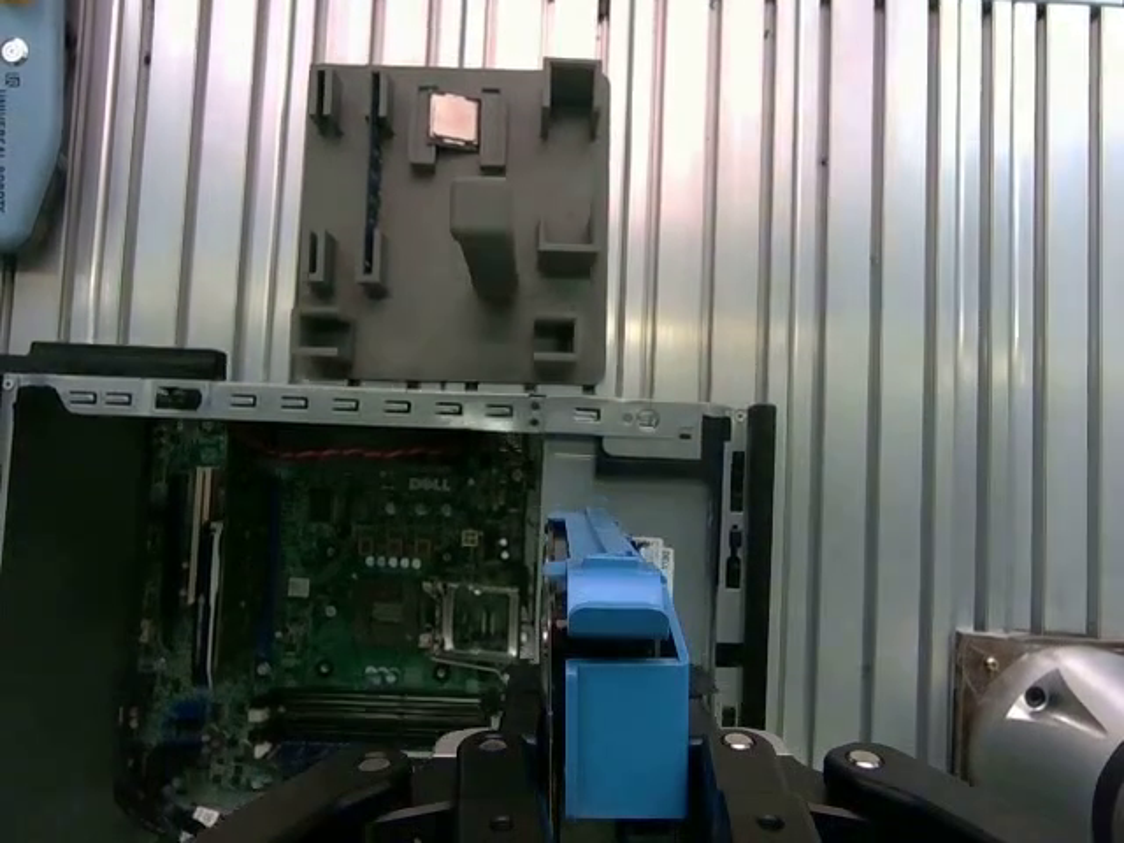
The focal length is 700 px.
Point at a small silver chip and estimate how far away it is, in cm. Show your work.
Position in the image: (453, 115)
Edge pixels: (453, 95), (453, 146)
Size in the image = 146 - 95 = 51 px
Real size ≈ 3.4 cm
Distance from the camera = focal length · real size / size in the image = 700 · 3.4 / 51 = 46.7 cm
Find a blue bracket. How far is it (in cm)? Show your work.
Position in the image: (626, 703)
Edge pixels: (566, 670), (686, 660)
Size in the image = √((686 - 566)² + (670 - 660)²) = 120 px
Real size ≈ 2.1 cm
Distance from the camera = focal length · real size / size in the image = 700 · 2.1 / 120 = 12.2 cm
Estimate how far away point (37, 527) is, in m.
0.329
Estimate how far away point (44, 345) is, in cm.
33.0
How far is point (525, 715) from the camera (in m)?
0.124
